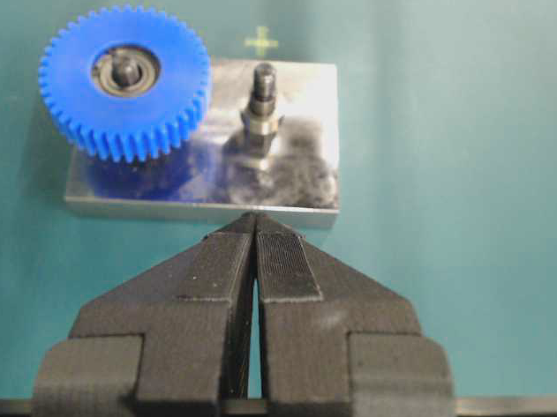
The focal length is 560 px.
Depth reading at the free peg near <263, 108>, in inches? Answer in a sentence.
It's 11.3 inches away.

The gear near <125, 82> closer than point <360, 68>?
Yep

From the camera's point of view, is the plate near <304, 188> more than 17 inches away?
Nope

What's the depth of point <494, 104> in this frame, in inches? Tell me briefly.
Depth: 14.3 inches.

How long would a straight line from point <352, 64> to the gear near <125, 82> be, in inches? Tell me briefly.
approx 6.4 inches

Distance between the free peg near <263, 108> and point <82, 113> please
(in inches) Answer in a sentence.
It's about 3.5 inches.

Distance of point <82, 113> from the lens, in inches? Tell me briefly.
10.0 inches or so.

